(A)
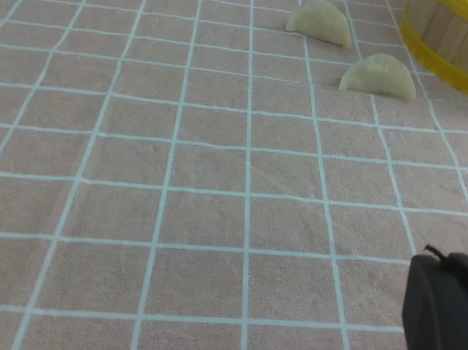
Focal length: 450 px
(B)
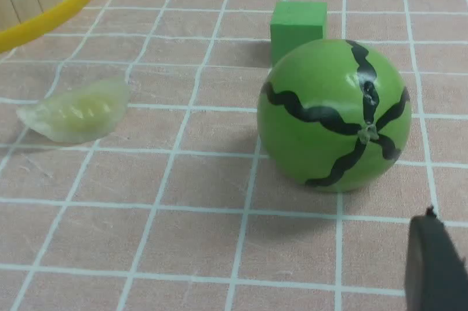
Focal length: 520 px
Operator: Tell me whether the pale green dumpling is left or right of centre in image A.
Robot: right
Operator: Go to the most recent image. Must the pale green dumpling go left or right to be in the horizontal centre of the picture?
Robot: right
